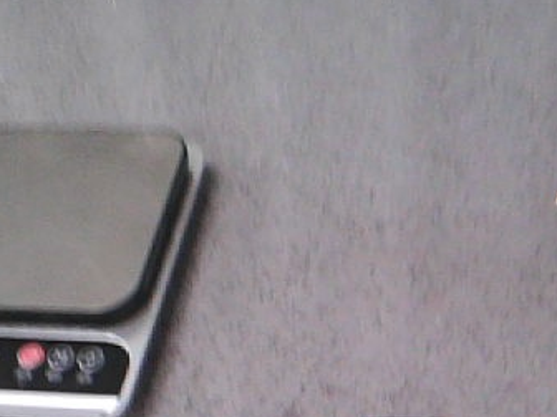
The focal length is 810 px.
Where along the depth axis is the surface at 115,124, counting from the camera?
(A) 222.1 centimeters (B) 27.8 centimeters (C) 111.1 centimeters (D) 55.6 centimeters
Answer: (D)
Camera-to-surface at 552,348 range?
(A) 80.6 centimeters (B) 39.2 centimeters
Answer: (B)
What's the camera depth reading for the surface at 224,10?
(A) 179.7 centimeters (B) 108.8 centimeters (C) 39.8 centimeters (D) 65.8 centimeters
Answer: (D)
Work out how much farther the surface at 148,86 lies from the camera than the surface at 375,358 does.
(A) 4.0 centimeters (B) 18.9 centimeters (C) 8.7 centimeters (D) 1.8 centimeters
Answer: (B)
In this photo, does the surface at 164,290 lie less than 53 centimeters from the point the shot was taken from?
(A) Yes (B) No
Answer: (A)
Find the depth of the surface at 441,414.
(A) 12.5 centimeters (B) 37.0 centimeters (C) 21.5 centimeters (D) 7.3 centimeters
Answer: (B)
